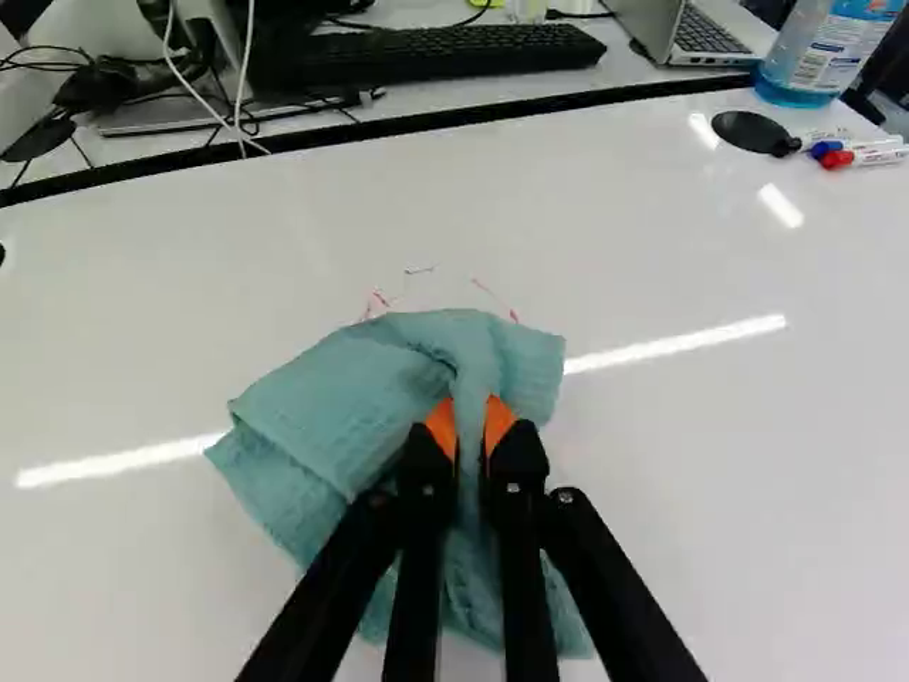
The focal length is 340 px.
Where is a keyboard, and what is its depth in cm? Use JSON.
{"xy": [371, 57], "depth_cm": 39.5}
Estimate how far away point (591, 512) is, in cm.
11.8
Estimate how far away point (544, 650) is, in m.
0.080
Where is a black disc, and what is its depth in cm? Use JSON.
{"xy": [749, 131], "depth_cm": 37.7}
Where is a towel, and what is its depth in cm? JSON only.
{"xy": [320, 425], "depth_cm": 16.8}
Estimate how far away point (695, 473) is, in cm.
20.1
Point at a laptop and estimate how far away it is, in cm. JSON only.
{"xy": [663, 24], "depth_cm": 41.2}
